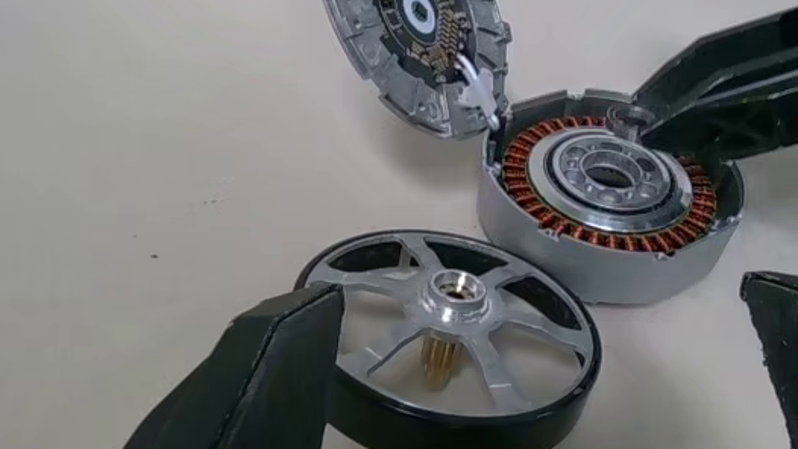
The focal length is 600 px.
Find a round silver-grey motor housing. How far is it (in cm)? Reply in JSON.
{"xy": [603, 272], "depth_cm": 17.4}
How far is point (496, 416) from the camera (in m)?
0.123
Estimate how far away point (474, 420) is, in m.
0.119
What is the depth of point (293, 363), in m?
0.078
